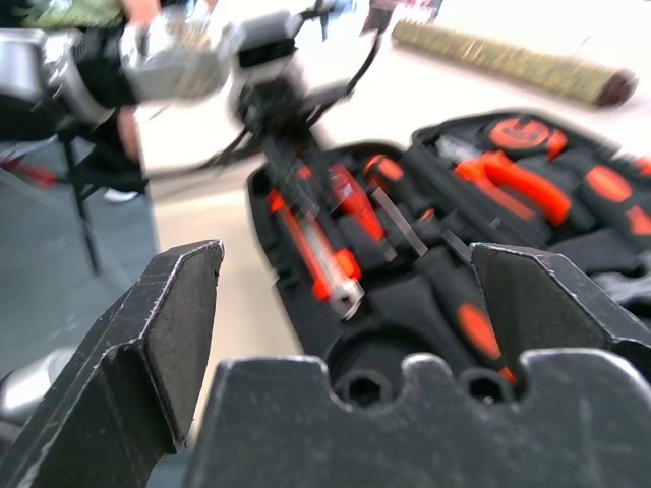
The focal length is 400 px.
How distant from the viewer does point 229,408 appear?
4.5cm

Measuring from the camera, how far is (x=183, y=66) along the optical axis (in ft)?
1.040

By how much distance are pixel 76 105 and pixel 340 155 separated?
22.0cm

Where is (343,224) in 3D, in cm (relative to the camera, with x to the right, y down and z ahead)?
(1.4, -1.1, 28.4)

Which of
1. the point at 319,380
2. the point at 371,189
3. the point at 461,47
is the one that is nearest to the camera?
the point at 319,380

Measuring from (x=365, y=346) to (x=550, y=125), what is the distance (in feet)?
0.943

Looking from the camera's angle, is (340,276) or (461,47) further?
(461,47)

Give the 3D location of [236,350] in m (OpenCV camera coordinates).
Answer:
(-0.052, 0.067, 0.241)

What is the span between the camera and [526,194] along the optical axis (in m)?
0.296

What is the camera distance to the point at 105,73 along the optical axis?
1.028ft

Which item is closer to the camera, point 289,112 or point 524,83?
point 289,112

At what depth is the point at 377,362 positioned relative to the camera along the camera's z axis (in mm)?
205

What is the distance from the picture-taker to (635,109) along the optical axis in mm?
444

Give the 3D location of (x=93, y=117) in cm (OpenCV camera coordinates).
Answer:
(-19.4, -10.3, 33.5)

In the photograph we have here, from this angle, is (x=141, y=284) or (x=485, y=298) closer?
(x=141, y=284)

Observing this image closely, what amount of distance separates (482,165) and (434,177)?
1.69 inches

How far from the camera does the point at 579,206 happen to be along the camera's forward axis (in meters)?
0.277

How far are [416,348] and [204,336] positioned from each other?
0.148 metres

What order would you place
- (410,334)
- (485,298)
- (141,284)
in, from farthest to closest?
(410,334)
(485,298)
(141,284)

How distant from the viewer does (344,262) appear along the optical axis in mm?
247

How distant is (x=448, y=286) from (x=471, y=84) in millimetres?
402

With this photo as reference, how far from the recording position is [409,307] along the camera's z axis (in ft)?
0.729

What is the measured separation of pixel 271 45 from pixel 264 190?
113mm
